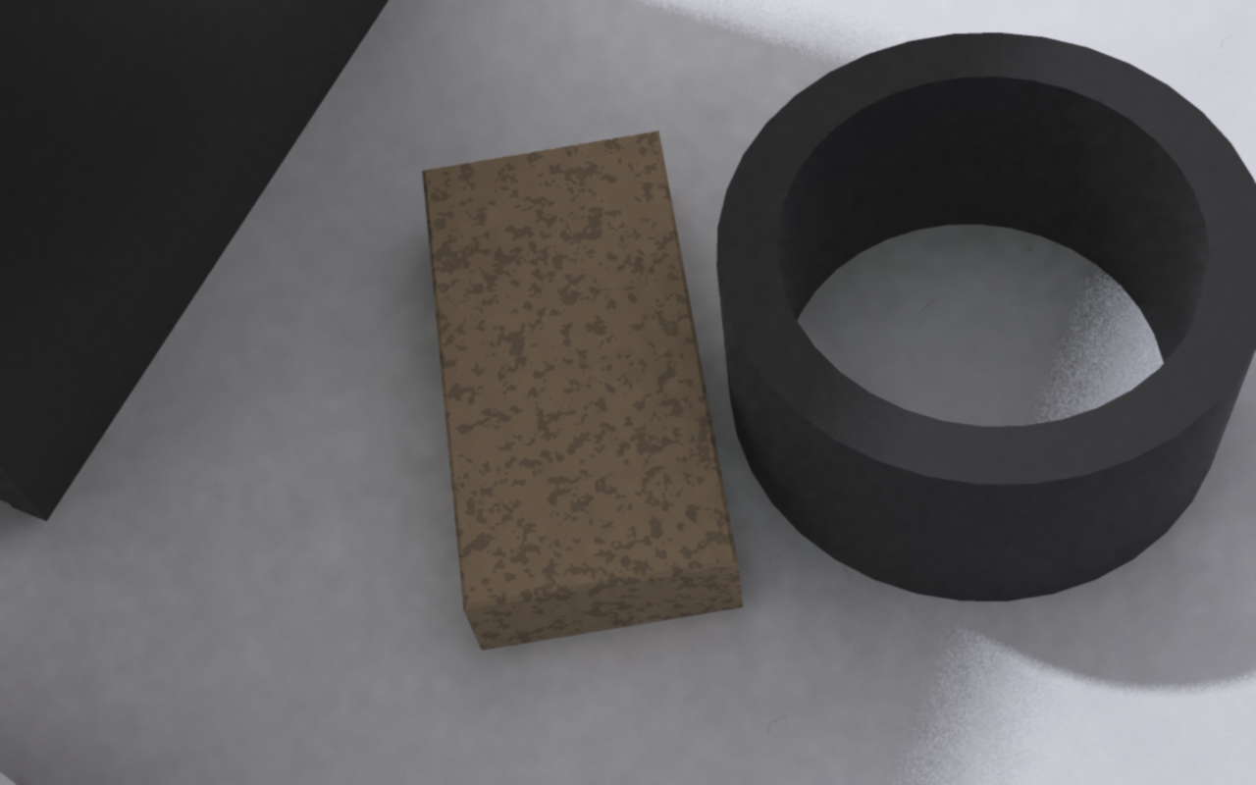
Could you tell me the width of the box at <574, 395>?
Options: 0.025m | 0.035m | 0.072m | 0.050m
Answer: 0.050m
Could you tell me how far apart the box at <574, 395> and the roll of tape at <1024, 170> really are?
Options: 0.102m | 0.062m
Answer: 0.102m
